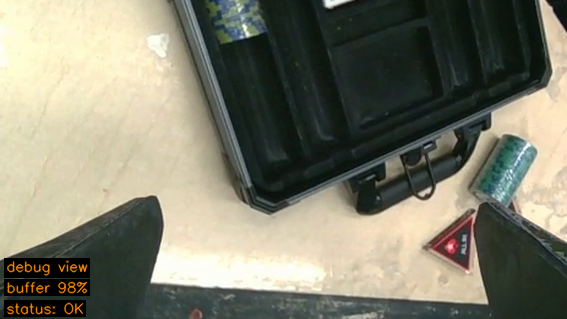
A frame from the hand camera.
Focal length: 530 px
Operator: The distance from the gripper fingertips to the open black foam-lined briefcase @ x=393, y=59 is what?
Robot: around 33.8 centimeters
